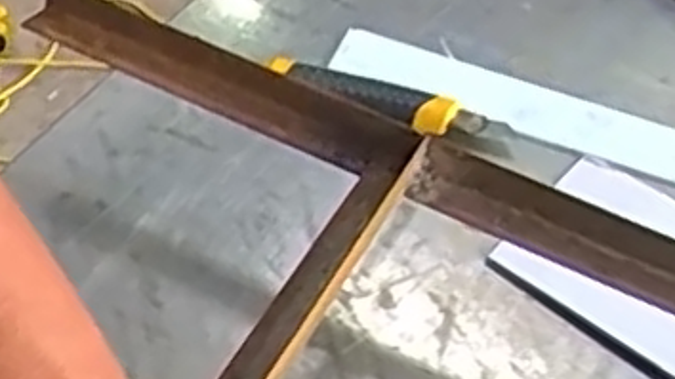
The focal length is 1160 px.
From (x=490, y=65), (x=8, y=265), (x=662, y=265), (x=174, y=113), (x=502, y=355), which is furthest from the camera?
(x=490, y=65)

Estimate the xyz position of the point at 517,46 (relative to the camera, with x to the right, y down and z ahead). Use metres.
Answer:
(0.121, -0.096, 0.776)

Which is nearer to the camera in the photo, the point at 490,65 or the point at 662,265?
the point at 662,265

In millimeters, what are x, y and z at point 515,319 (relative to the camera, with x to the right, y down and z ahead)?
(97, 70, 635)

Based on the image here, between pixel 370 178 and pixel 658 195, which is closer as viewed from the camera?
pixel 370 178

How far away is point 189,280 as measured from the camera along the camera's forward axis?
63.8 centimetres

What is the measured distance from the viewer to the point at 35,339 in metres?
0.28

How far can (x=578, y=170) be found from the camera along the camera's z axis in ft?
2.43

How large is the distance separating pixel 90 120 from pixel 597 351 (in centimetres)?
32.9

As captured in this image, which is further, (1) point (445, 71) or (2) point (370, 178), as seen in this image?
(1) point (445, 71)

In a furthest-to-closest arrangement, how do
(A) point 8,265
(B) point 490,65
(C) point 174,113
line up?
1. (B) point 490,65
2. (C) point 174,113
3. (A) point 8,265

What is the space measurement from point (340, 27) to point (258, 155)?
0.514ft

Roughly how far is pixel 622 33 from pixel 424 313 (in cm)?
35.4

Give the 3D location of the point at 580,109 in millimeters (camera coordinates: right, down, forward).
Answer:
(163, -54, 777)

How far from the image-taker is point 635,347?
0.63 meters

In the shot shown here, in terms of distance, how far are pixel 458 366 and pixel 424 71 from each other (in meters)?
0.26

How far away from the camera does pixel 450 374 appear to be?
0.62 metres

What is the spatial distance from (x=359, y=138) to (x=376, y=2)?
238 mm

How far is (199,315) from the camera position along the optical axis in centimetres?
61.3

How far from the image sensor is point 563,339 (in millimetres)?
630

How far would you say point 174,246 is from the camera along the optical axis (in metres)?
0.66

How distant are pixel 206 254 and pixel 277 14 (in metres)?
0.27

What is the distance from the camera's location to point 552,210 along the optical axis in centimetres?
57.0
